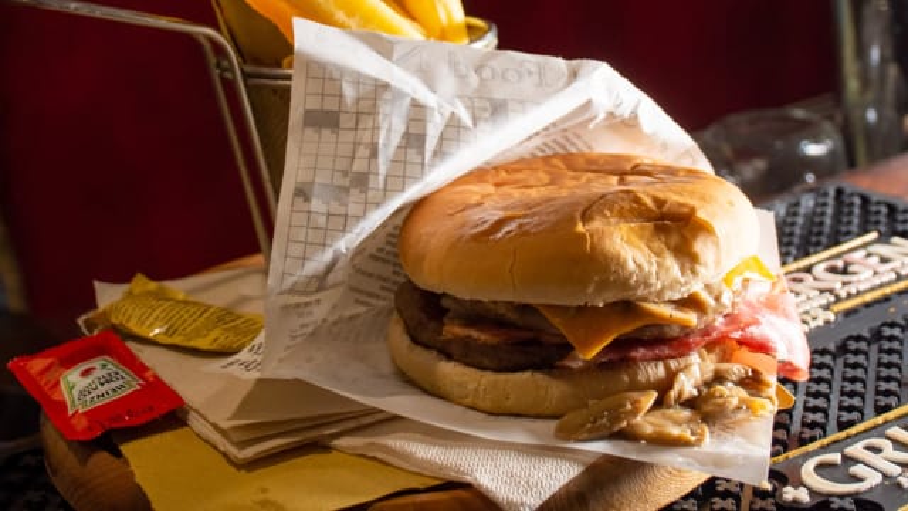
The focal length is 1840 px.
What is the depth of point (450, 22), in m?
0.64
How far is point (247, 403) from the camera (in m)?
0.58
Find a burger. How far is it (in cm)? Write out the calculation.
Position in the image: (595, 298)
Endpoints: (405, 270), (802, 330)
Size in the image = √((802 − 405)² + (330 − 270)²) = 402 px
Real size ≈ 12.1 cm
Depth = focal length × real size / size in the image = 1840 × 12.1 / 402 = 55.4 cm
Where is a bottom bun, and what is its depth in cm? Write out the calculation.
Position in the image: (529, 383)
Endpoints: (396, 364), (717, 361)
Size in the image = √((717 − 396)² + (364 − 361)²) = 321 px
Real size ≈ 9.6 cm
Depth = focal length × real size / size in the image = 1840 × 9.6 / 321 = 55.0 cm
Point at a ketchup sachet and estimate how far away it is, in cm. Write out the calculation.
Position in the image: (94, 386)
Endpoints: (7, 366), (183, 402)
Size in the image = √((183 − 7)² + (402 − 366)²) = 180 px
Real size ≈ 5.9 cm
Depth = focal length × real size / size in the image = 1840 × 5.9 / 180 = 60.3 cm
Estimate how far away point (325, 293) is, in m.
0.59
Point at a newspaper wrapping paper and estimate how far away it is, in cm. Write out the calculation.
Position in the image: (406, 156)
Endpoints: (295, 20), (742, 480)
Size in the image = √((742 − 295)² + (480 − 20)²) = 641 px
Real size ≈ 20.5 cm
Depth = focal length × real size / size in the image = 1840 × 20.5 / 641 = 58.8 cm
